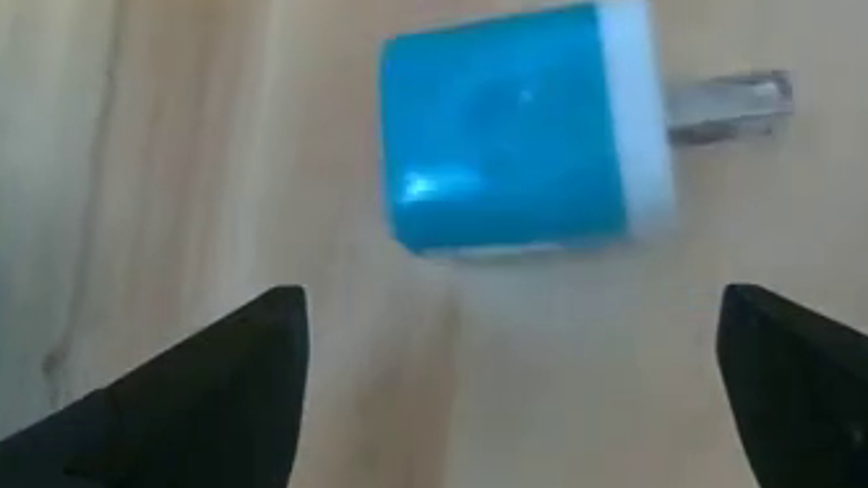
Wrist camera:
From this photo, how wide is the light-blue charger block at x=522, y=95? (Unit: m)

0.040 m

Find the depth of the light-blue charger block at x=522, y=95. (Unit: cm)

11.8 cm

